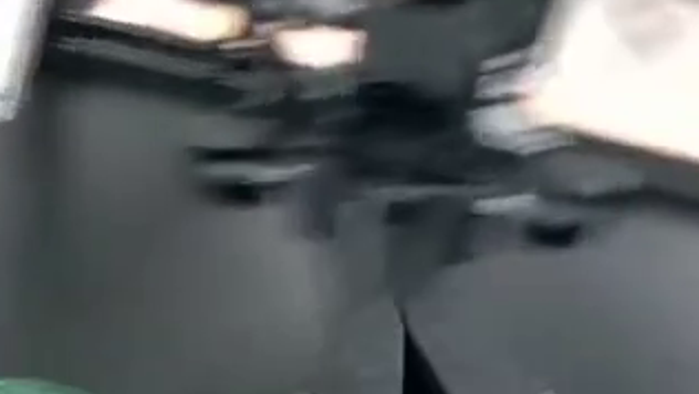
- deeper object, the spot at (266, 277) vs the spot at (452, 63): spot at (266, 277)
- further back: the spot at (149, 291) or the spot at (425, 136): spot at (149, 291)
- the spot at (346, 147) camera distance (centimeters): 32.0
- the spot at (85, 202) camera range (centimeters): 47.5
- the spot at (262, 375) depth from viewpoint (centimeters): 39.6
